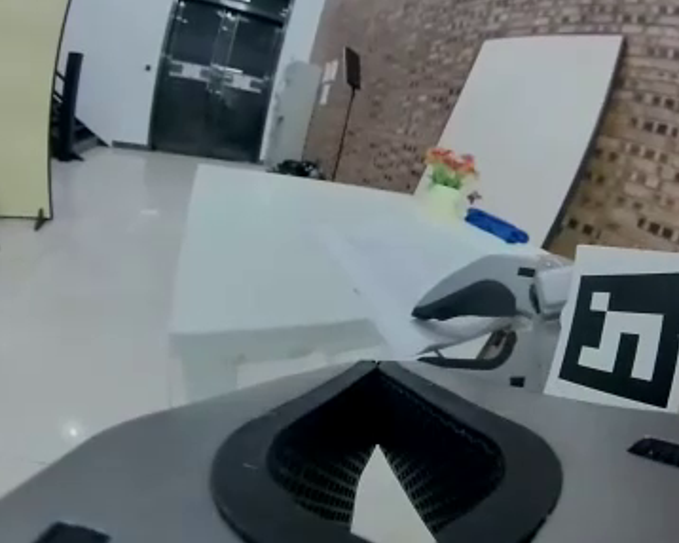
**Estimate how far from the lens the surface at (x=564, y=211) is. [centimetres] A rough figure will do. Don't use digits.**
Ninety-nine centimetres

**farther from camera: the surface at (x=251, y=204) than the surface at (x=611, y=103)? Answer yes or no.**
No

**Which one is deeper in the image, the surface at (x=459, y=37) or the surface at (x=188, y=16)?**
The surface at (x=188, y=16)

